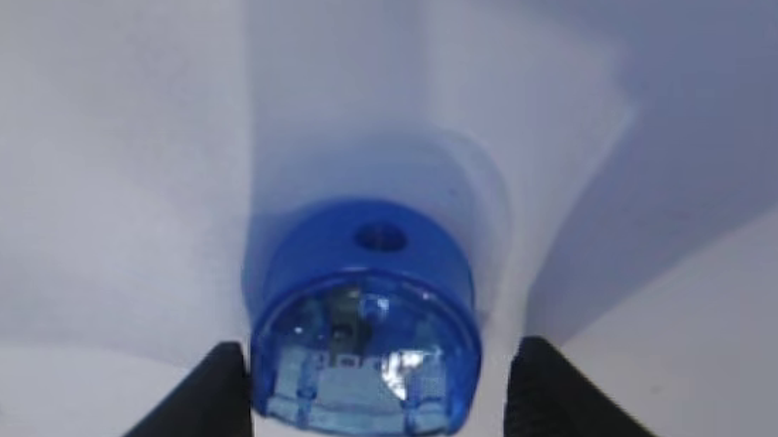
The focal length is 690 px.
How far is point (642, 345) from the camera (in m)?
0.127
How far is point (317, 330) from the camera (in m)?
0.103
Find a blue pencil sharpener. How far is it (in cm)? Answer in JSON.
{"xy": [367, 344], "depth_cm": 10.3}
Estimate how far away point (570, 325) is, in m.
0.125
